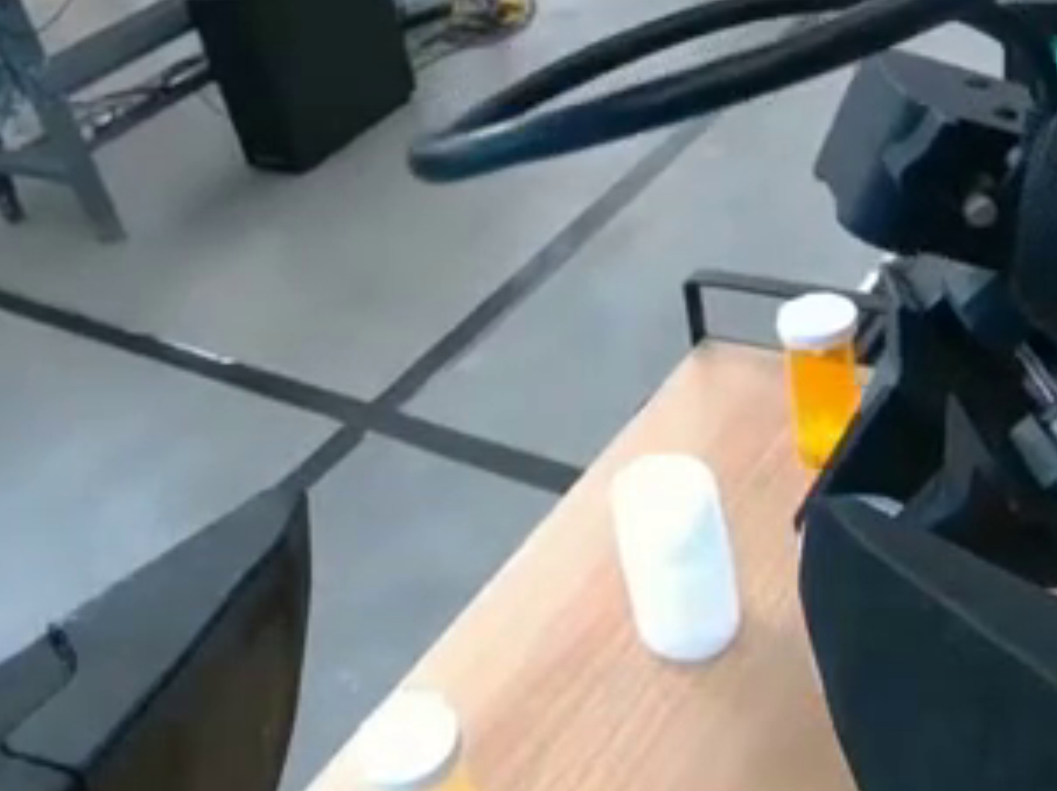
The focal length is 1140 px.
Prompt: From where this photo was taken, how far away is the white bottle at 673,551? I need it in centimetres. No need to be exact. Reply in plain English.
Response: Looking through the camera, the white bottle at 673,551 is about 34 cm away.

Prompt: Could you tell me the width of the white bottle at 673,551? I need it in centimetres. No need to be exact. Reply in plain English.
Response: The span of the white bottle at 673,551 from edge to edge is 3 cm.

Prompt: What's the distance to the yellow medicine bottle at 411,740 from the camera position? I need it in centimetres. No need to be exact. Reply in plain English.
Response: The camera is separated from the yellow medicine bottle at 411,740 by 28 cm.

